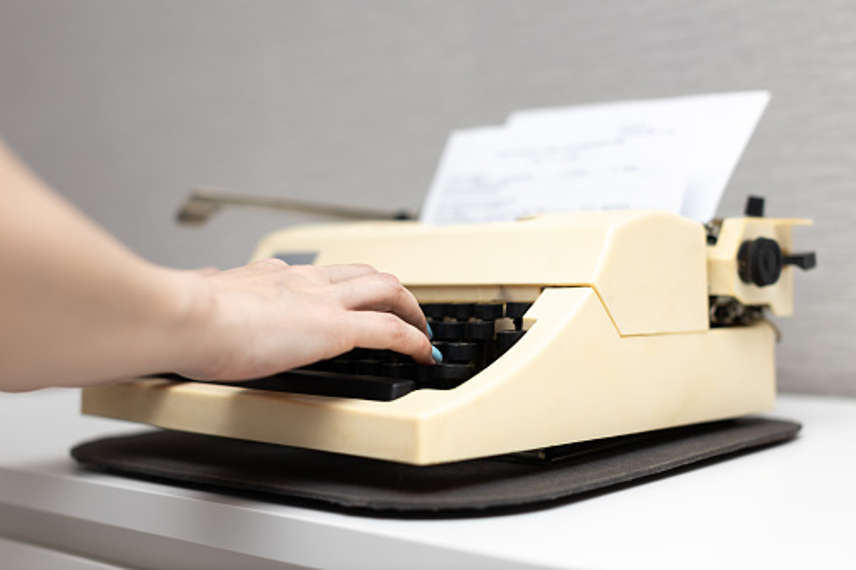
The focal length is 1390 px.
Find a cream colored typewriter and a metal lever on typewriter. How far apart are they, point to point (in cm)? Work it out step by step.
Cream colored typewriter: at (517, 337), depth ≈ 64.9 cm
Metal lever on typewriter: at (219, 199), depth ≈ 91.8 cm
Gap across the image ≈ 19.6 cm
Depth gap = 91.8 - 64.9 = 26.9 cm
Straight-line distance = √(gap across the image² + depth gap²) = √(19.6² + 26.9²) = 33.3 cm
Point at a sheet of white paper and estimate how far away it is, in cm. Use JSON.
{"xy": [596, 158], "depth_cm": 85.9}
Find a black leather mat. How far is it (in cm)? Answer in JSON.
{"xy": [426, 483], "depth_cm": 61.5}
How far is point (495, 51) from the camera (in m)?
1.107
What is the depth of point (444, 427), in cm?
58.5
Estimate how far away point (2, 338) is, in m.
0.525
